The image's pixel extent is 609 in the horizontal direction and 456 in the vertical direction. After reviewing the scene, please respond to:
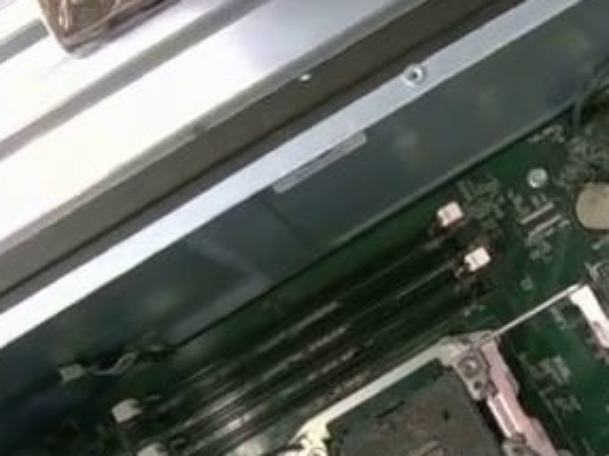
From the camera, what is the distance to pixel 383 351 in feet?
1.10

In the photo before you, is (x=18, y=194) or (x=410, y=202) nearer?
(x=410, y=202)

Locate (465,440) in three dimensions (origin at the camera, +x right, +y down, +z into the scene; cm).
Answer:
(6.3, 8.3, 32.0)

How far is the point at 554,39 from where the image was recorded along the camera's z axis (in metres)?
0.24

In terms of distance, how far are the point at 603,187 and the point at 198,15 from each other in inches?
7.76

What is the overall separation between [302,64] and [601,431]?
0.673ft

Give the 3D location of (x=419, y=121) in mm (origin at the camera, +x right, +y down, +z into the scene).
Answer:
(35, -32, 255)

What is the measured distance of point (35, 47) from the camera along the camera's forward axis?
41.2 centimetres

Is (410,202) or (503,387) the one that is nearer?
(503,387)

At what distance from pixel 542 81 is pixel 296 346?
141 mm

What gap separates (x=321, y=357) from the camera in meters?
0.34

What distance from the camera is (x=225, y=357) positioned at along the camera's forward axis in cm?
34.6

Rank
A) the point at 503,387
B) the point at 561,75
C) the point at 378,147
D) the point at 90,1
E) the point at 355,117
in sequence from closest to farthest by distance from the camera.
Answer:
the point at 355,117
the point at 378,147
the point at 561,75
the point at 503,387
the point at 90,1

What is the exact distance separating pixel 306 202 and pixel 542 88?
0.09 metres

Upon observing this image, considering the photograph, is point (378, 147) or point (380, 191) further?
point (380, 191)

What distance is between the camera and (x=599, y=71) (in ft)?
0.99

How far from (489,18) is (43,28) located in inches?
10.65

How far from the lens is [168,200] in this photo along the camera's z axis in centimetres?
20.3

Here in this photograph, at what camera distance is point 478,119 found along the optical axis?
0.941 ft

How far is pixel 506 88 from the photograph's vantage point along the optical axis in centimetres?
26.7

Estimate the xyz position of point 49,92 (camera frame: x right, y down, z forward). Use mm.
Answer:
(-112, -60, 407)

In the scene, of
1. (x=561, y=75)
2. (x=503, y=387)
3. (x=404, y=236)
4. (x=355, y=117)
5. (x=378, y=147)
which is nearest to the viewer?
(x=355, y=117)

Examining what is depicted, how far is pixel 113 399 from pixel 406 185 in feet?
0.48
